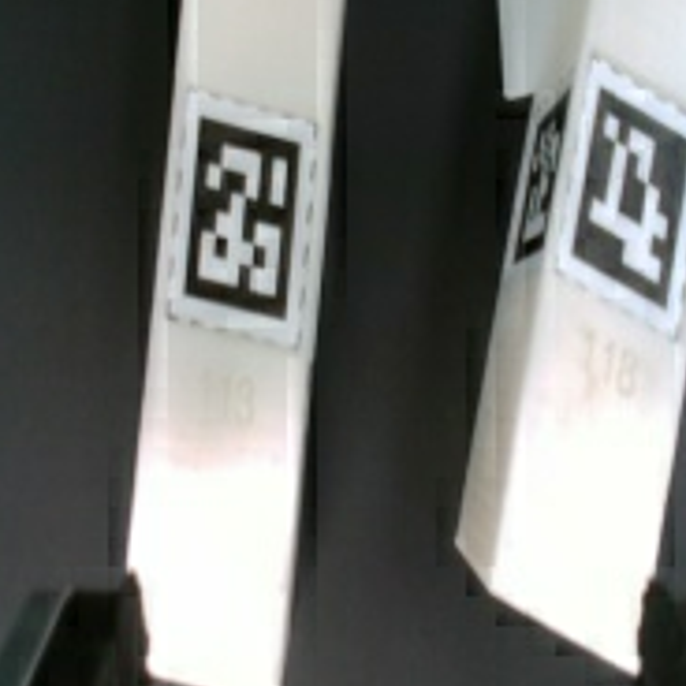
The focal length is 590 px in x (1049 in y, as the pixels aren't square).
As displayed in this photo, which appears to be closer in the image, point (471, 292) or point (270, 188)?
point (270, 188)

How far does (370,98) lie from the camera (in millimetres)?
145

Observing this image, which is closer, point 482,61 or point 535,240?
point 535,240

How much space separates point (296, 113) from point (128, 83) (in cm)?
5.5

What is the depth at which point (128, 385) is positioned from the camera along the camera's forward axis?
143 millimetres

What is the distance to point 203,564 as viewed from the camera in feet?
0.362

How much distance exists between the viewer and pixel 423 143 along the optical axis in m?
0.145

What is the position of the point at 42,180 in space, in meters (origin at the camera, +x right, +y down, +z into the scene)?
(-0.073, -0.022, 0.144)

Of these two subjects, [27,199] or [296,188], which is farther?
[27,199]

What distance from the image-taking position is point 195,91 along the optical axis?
0.113 meters

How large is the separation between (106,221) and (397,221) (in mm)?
71

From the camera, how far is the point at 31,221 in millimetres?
144

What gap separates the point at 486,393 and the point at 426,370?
0.015 metres

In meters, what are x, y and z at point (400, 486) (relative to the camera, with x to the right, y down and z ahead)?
(0.014, 0.020, 0.144)

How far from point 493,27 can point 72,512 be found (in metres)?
0.122

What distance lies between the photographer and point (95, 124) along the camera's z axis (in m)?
0.144

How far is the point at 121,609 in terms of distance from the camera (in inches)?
2.99

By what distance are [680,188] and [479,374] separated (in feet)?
0.161

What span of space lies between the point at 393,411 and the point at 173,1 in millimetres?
78

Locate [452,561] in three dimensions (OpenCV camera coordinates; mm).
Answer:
(27, 30, 143)

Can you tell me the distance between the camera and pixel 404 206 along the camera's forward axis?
14.5cm
